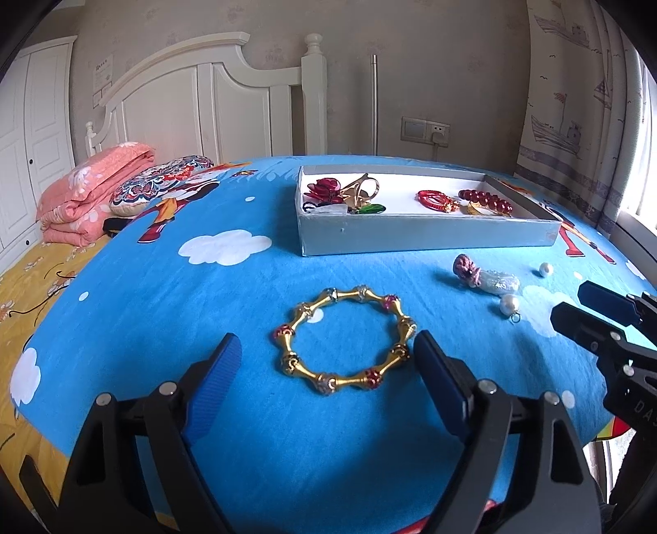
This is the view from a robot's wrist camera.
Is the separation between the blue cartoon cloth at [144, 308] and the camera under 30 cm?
Yes
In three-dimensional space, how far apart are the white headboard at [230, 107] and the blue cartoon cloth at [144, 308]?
Approx. 92.5 cm
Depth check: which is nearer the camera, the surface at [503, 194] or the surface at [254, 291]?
The surface at [254, 291]
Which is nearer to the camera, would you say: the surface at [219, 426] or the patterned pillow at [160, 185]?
The surface at [219, 426]
